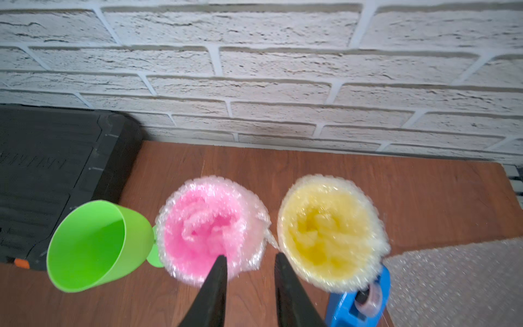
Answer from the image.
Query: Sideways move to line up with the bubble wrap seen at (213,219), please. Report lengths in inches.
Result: From here, 1.8 in to the left.
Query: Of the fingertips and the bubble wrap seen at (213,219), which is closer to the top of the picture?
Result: The bubble wrap seen at (213,219) is closer to the top edge than the fingertips.
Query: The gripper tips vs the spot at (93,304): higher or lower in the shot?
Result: In the shot, the gripper tips appear higher than the spot at (93,304).
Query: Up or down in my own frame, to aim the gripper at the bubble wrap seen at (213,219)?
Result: Go down.
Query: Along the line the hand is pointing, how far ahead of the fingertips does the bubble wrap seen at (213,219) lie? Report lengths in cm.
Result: Estimated 8.9 cm.
